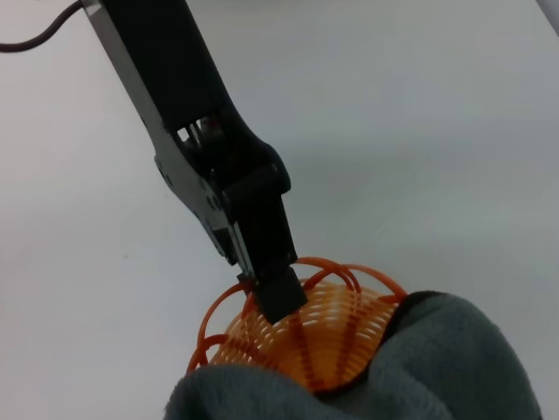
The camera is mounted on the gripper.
Query: Of the two, the spot at x=556, y=117 and the spot at x=203, y=46, which one is farther back?
Result: The spot at x=556, y=117 is the more distant one.
Query: How far is the spot at x=157, y=33 from me, looking through this camera? In centimetres, please.
Result: Looks like 19.6 centimetres.
Query: From the camera, how far is the spot at x=158, y=281? In centimetres, please.
Result: The spot at x=158, y=281 sits about 41.5 centimetres away.
Query: How far is the spot at x=45, y=293 from me, looking through this camera? In centimetres, please.
Result: About 40.9 centimetres.
Query: the depth at the spot at x=108, y=402? In centimetres, please.
Result: Its depth is about 39.4 centimetres.
Query: What is the distance between the camera and the spot at x=417, y=370? In centimetres, please.
Result: The depth is 19.9 centimetres.
Query: How long would a straight line from the spot at x=417, y=370 to the spot at x=108, y=402 be? In centimetres, please.
Result: I'd say 25.0 centimetres.
